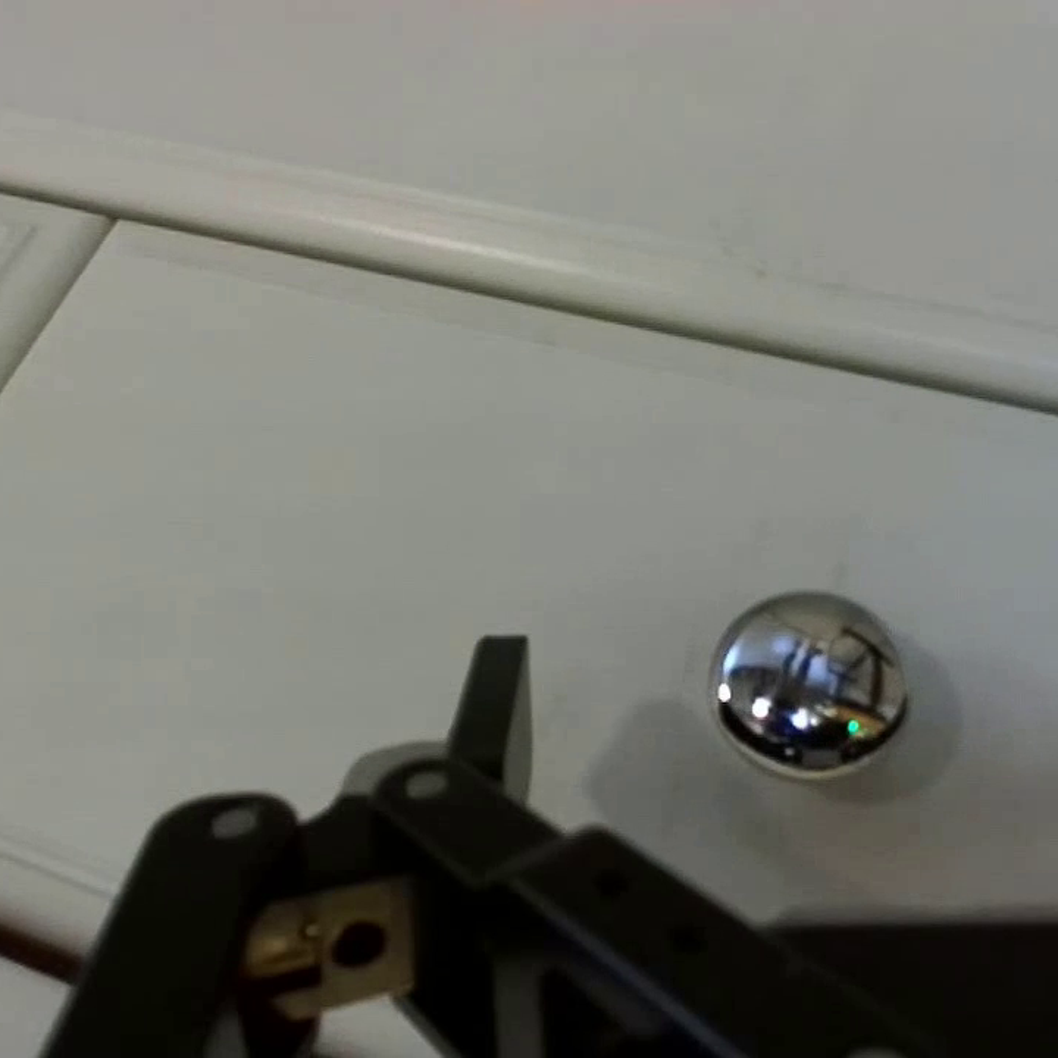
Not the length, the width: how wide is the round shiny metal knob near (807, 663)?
Around 1.2 inches across.
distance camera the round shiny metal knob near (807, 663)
The camera is 6.7 inches from the round shiny metal knob near (807, 663).
